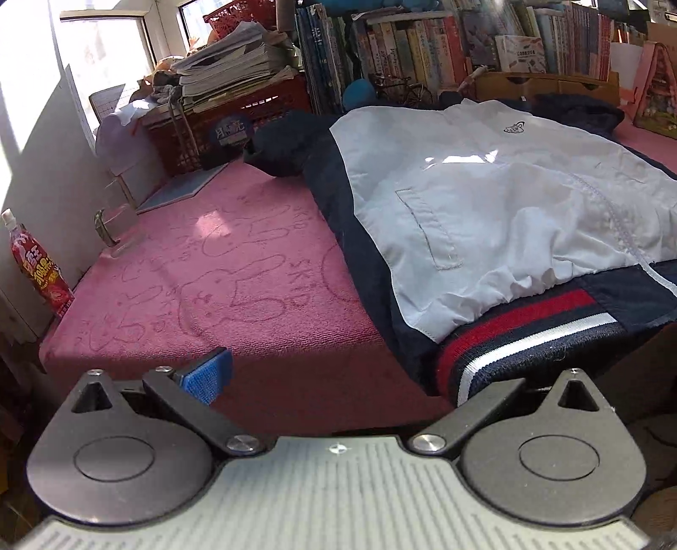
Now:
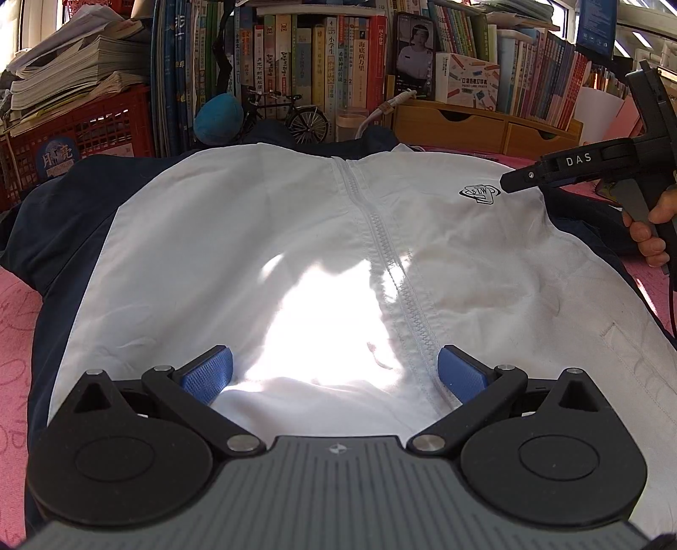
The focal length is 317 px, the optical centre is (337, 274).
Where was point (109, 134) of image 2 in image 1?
[278, 110]
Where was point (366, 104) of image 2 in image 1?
[455, 79]
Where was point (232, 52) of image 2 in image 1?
[357, 51]
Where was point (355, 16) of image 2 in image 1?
[433, 18]
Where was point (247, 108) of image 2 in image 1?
[376, 88]
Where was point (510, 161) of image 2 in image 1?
hidden
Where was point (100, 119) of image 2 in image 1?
[268, 100]
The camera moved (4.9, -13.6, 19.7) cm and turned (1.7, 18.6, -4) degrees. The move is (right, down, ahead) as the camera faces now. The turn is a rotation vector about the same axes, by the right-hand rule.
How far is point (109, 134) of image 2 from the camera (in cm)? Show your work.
Same point in image 1: (278, 110)
Lens distortion: too large to triangulate
Depth ≈ 34.4 cm
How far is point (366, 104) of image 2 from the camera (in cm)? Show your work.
Same point in image 1: (455, 79)
Lens distortion: too large to triangulate
Depth ≈ 46.5 cm
